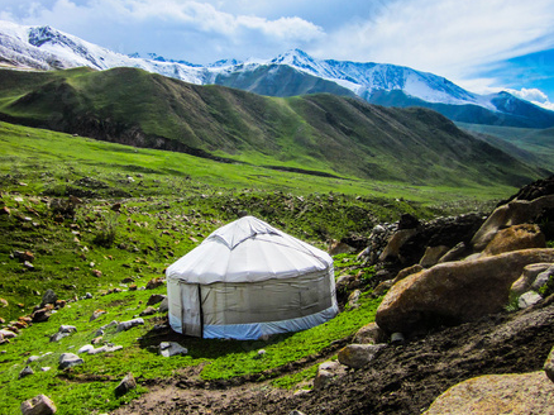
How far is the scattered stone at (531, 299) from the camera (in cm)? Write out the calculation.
Edges: (518, 307), (539, 294)
Physical size ≈ 38.9 cm
Size in pixels = √((539 − 518)² + (307 − 294)²) = 25 px
Focal length ≈ 380 px
Depth = focal length × physical size / size in pixels = 380 × 38.9 / 25 = 591.3 cm
